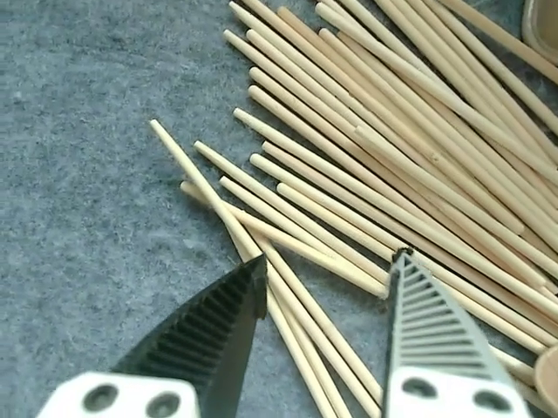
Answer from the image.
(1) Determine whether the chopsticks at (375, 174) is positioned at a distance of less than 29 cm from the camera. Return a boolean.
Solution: true
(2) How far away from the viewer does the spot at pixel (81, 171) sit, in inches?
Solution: about 7.9 in
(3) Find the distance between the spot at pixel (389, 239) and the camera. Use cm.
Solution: about 18.6 cm
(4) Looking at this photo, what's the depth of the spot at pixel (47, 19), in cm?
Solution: about 21.0 cm
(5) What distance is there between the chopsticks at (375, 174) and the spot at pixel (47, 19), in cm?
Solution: about 19.1 cm
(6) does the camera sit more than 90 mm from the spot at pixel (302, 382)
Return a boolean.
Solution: true
